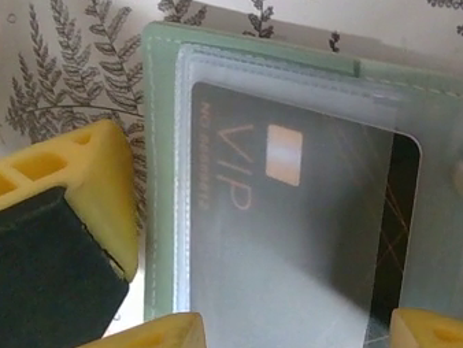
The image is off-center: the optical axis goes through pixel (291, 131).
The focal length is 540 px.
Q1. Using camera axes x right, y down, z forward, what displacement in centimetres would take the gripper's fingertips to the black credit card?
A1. -0.2, -1.1, 2.4

